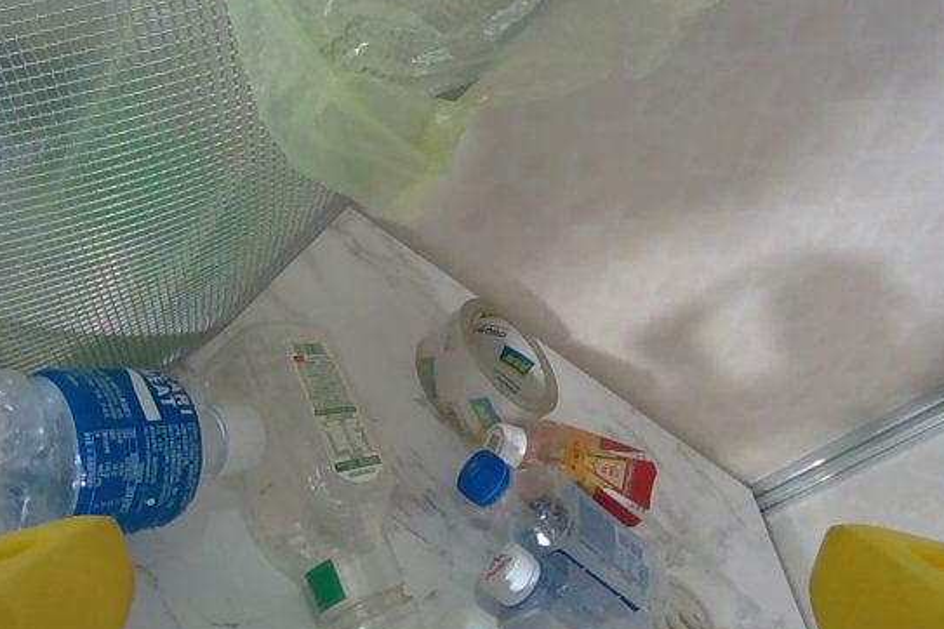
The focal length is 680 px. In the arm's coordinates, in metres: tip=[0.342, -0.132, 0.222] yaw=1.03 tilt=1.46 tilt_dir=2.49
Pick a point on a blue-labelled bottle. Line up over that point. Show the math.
Blue-labelled bottle: pixel (101, 454)
Going straight down, the gripper lands: below the picture
Error right in the picture ≈ -0.029 m
Error up in the picture ≈ 0.096 m
Picture right, in the arm's axes = (cos(yaw), sin(yaw)) = (cos(1.03), sin(1.03)) = (0.515, 0.857)
Picture up, in the arm's axes = (-sin(yaw), cos(yaw)) = (-0.857, 0.515)
Move = error right × picture right + error up × picture up = -0.029 × (0.515, 0.857) + 0.096 × (-0.857, 0.515) = (-0.097, 0.025) m
New position = tip + move = (0.342, -0.132) + (-0.097, 0.025) = (0.245, -0.107) m
Distance to move = √((-0.097)² + 0.025²) = 0.100 m
Lined up before moving (within 0.02 m)? 0.100 ≥ 0.02, so no
